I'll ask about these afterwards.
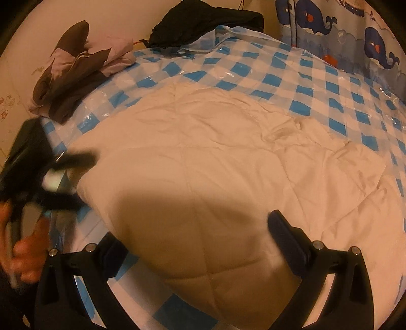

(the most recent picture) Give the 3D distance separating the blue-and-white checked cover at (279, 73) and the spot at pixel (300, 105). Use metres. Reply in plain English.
The vector from the blue-and-white checked cover at (279, 73) to the spot at pixel (300, 105) has a length of 0.171 m.
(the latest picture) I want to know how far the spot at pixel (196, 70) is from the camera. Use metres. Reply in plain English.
The depth at the spot at pixel (196, 70) is 0.446 m.
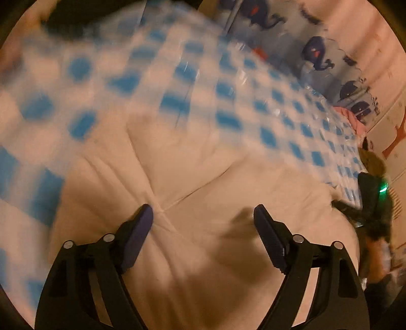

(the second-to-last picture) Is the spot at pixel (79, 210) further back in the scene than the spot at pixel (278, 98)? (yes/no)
No
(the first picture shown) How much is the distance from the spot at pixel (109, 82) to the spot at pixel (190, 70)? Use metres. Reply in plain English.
distance from the spot at pixel (109, 82) to the spot at pixel (190, 70) is roughly 0.268 m
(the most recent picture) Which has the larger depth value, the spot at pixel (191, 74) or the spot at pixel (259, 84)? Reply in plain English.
Seen from the camera, of the spot at pixel (191, 74) and the spot at pixel (259, 84) the further one is the spot at pixel (259, 84).
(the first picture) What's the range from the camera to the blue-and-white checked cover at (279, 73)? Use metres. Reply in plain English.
The estimated depth of the blue-and-white checked cover at (279, 73) from the camera is 0.404 m.
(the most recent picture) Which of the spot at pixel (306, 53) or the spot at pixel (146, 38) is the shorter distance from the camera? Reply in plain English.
Depth-wise, of the spot at pixel (306, 53) and the spot at pixel (146, 38), the nearer is the spot at pixel (146, 38).
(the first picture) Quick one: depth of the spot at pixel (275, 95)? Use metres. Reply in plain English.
The estimated depth of the spot at pixel (275, 95) from the camera is 0.355 m.
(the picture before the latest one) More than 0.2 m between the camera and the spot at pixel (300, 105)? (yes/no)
Yes
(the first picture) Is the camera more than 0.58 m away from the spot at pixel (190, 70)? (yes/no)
No
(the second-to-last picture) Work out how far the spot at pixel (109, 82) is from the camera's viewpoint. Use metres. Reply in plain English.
By my estimate, the spot at pixel (109, 82) is 0.350 m from the camera.
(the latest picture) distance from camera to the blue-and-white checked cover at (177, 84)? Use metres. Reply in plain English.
The blue-and-white checked cover at (177, 84) has a depth from the camera of 0.293 m.
